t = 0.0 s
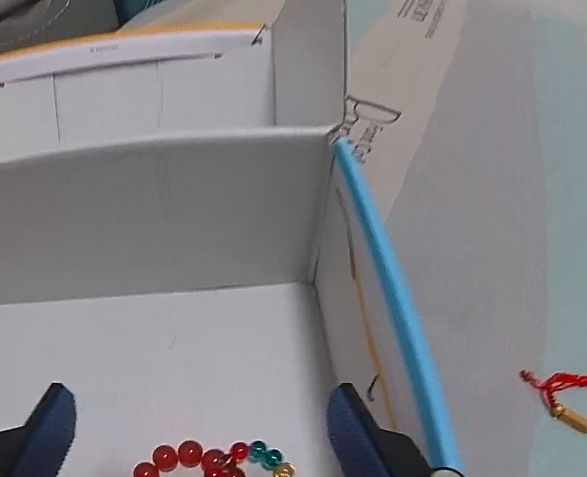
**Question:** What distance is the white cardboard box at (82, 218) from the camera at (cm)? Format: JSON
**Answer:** {"answer_cm": 22.3}

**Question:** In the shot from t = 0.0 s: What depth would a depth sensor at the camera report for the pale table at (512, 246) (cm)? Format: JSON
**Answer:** {"answer_cm": 34.2}

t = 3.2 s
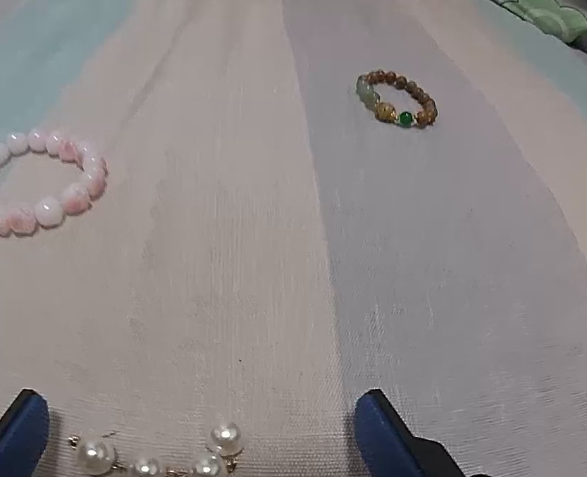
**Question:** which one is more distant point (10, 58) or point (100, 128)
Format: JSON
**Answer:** {"answer": "point (10, 58)"}

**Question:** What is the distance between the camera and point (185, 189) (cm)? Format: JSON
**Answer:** {"answer_cm": 18.2}

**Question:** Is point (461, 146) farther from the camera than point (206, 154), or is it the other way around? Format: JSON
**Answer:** {"answer": "point (461, 146)"}

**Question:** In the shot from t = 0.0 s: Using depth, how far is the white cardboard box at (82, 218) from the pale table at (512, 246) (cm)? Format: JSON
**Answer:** {"answer_cm": 33.1}

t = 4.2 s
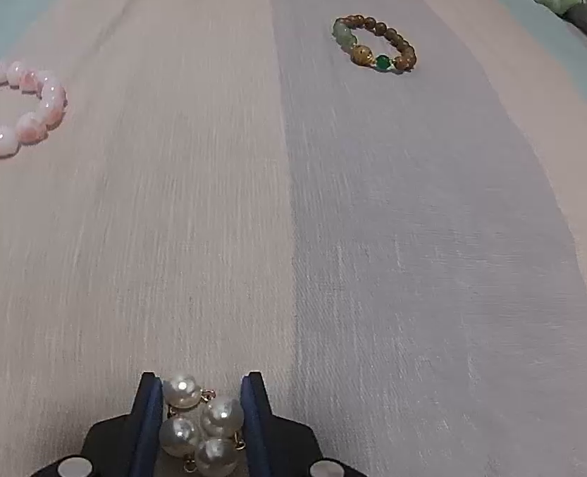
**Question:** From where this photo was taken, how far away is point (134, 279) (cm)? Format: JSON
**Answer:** {"answer_cm": 12.7}

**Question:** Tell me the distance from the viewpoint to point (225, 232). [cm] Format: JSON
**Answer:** {"answer_cm": 14.4}

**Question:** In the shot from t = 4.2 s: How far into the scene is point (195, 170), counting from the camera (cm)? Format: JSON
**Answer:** {"answer_cm": 15.7}

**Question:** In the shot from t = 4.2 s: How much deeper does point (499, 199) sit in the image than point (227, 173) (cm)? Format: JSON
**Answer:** {"answer_cm": 3.3}

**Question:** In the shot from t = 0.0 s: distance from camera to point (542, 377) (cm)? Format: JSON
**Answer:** {"answer_cm": 25.4}

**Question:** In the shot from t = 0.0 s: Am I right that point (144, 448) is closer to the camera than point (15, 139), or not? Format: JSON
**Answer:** {"answer": true}

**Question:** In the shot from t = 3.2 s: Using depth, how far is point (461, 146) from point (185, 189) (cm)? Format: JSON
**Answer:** {"answer_cm": 16.1}

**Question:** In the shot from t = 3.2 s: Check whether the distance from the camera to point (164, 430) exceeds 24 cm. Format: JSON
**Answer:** {"answer": false}

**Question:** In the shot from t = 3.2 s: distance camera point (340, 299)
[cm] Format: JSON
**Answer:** {"answer_cm": 15.8}

